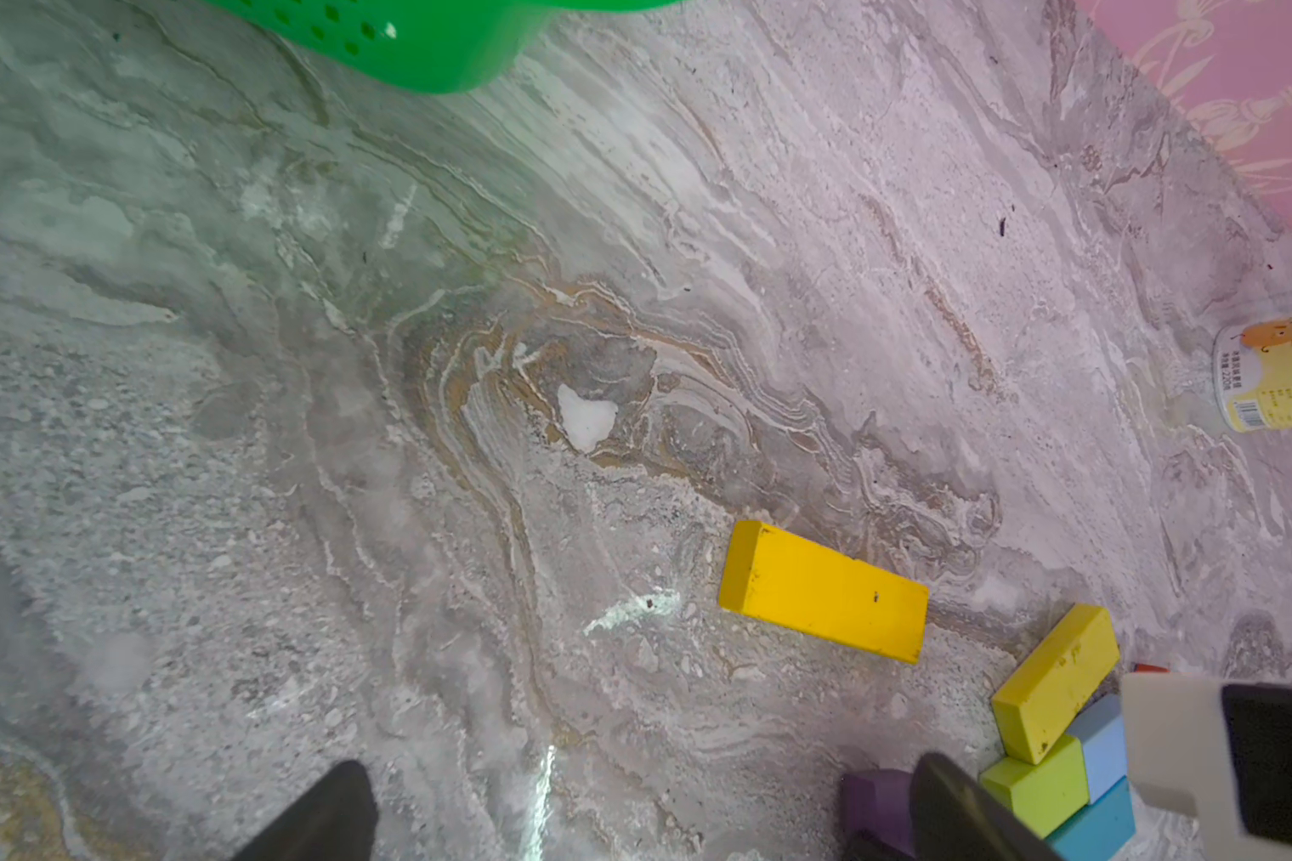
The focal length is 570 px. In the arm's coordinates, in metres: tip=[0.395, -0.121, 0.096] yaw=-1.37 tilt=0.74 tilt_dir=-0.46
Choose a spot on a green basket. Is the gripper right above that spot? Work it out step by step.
Green basket: at (431, 24)
Spot straight below the gripper: (507, 670)
Gap right in the image ≈ -0.032 m
Gap up in the image ≈ 0.142 m
Image right, in the arm's axes = (cos(yaw), sin(yaw)) = (cos(-1.37), sin(-1.37)) = (0.199, -0.980)
Image up, in the arm's axes = (-sin(yaw), cos(yaw)) = (0.980, 0.199)
Move = gap right × image right + gap up × image up = -0.032 × (0.199, -0.980) + 0.142 × (0.980, 0.199) = (0.133, 0.060) m
Goal = tip + move = (0.395, -0.121) + (0.133, 0.060) = (0.528, -0.061) m
Length of the move = √(0.133² + 0.060²) = 0.146 m
Lined up (within 0.02 m)? 0.146 ≥ 0.02, so no
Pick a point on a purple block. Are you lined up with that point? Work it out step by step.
Purple block: at (873, 792)
Spot straight below the gripper: (507, 670)
Gap right in the image ≈ 0.135 m
Gap up in the image ≈ -0.054 m
Image right, in the arm's axes = (cos(yaw), sin(yaw)) = (cos(-1.37), sin(-1.37)) = (0.199, -0.980)
Image up, in the arm's axes = (-sin(yaw), cos(yaw)) = (0.980, 0.199)
Move = gap right × image right + gap up × image up = 0.135 × (0.199, -0.980) + (-0.054) × (0.980, 0.199) = (-0.026, -0.143) m
Goal = tip + move = (0.395, -0.121) + (-0.026, -0.143) = (0.369, -0.264) m
Length of the move = √((-0.026)² + (-0.143)²) = 0.145 m
Lined up (within 0.02 m)? 0.145 ≥ 0.02, so no
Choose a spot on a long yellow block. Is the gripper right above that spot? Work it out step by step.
Long yellow block: at (794, 583)
Spot straight below the gripper: (507, 670)
Gap right in the image ≈ 0.096 m
Gap up in the image ≈ 0.020 m
Image right, in the arm's axes = (cos(yaw), sin(yaw)) = (cos(-1.37), sin(-1.37)) = (0.199, -0.980)
Image up, in the arm's axes = (-sin(yaw), cos(yaw)) = (0.980, 0.199)
Move = gap right × image right + gap up × image up = 0.096 × (0.199, -0.980) + 0.020 × (0.980, 0.199) = (0.039, -0.090) m
Goal = tip + move = (0.395, -0.121) + (0.039, -0.090) = (0.434, -0.211) m
Length of the move = √(0.039² + (-0.090)²) = 0.098 m
Lined up (within 0.02 m)? 0.098 ≥ 0.02, so no
